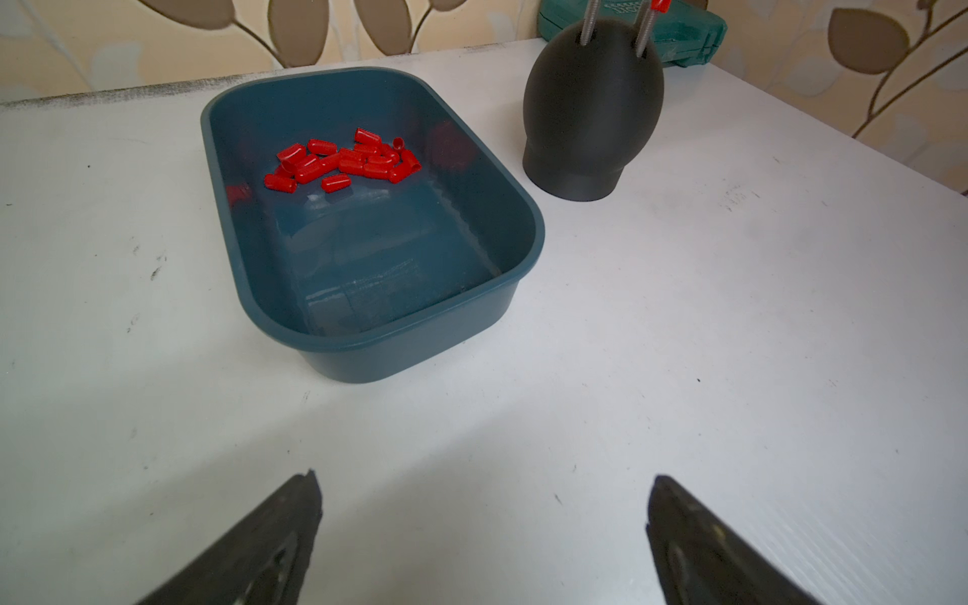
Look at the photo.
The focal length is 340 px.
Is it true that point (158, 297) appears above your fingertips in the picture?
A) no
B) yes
B)
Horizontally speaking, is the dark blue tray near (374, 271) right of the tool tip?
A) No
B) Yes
A)
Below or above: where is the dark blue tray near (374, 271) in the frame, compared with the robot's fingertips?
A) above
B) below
A)
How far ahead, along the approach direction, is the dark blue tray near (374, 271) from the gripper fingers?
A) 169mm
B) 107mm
A)
